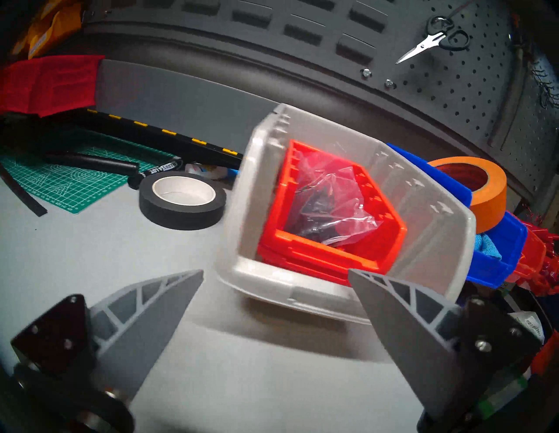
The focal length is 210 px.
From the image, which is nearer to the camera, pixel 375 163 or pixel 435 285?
pixel 435 285

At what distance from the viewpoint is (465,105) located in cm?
26.8

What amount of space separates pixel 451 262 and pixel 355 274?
0.088 m

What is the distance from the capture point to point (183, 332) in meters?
0.149

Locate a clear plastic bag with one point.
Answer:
[329,199]

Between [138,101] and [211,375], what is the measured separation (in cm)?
34.5

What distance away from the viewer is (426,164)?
0.186 metres

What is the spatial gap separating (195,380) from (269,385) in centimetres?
5.1

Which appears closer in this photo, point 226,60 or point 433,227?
point 433,227

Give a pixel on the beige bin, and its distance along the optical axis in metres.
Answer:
[260, 272], 0.126 metres

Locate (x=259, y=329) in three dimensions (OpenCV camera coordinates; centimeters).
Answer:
(-1.4, 9.6, 17.2)

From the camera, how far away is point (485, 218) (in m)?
0.168

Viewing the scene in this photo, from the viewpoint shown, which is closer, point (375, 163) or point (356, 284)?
point (356, 284)

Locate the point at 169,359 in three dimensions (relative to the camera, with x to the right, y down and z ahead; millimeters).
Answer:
(-72, 98, 129)

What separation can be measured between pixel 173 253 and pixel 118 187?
14.8cm

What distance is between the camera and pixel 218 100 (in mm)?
271

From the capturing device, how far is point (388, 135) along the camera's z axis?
12.44 inches

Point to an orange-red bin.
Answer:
(302, 251)

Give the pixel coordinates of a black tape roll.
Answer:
[181,199]

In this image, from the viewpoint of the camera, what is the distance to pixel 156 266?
19.0 centimetres

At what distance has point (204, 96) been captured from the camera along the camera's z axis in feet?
0.885
